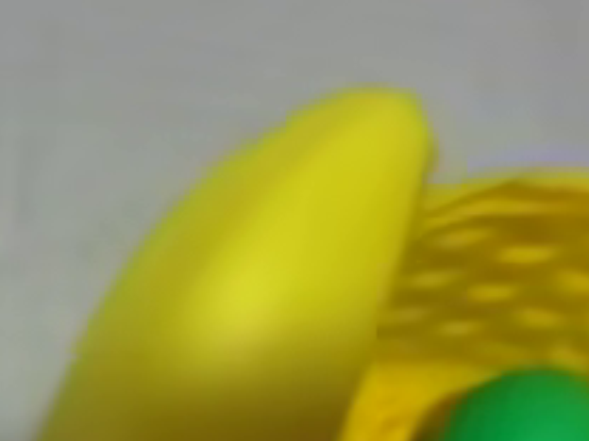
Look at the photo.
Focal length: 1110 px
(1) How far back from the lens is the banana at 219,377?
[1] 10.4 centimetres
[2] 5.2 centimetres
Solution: [1]
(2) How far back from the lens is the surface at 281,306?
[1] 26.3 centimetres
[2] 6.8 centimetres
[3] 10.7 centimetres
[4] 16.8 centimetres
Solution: [3]
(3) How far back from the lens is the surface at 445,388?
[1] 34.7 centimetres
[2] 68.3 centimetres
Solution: [1]
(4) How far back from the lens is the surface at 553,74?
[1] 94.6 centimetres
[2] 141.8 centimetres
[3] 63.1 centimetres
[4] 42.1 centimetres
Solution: [4]
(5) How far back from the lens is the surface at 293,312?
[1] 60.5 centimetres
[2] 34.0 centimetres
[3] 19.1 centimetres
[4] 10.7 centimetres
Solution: [4]
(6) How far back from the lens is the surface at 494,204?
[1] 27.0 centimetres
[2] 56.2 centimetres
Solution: [1]
